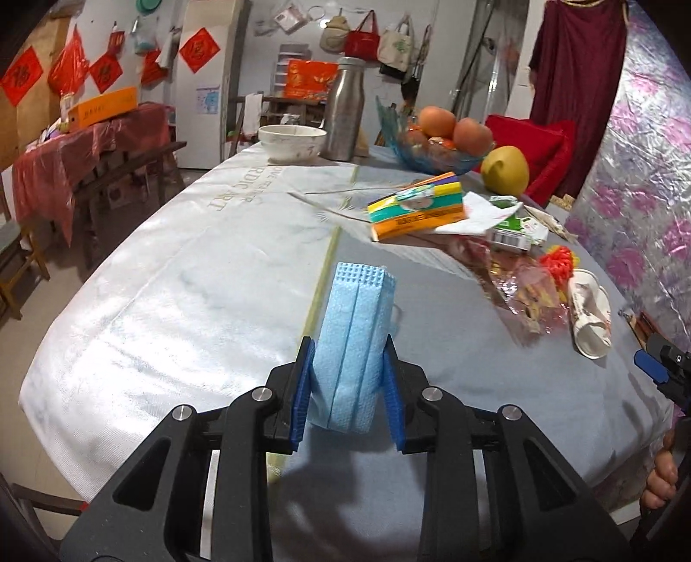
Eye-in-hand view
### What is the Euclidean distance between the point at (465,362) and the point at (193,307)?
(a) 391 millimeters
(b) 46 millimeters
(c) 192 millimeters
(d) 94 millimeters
c

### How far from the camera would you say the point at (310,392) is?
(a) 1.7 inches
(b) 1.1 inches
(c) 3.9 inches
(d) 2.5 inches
c

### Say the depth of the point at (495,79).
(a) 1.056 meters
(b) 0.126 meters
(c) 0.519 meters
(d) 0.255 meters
a

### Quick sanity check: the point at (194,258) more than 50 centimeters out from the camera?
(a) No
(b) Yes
a

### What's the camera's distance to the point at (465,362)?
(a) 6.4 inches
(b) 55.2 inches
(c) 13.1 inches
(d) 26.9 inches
a

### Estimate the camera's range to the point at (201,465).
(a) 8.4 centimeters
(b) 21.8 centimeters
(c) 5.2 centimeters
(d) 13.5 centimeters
c

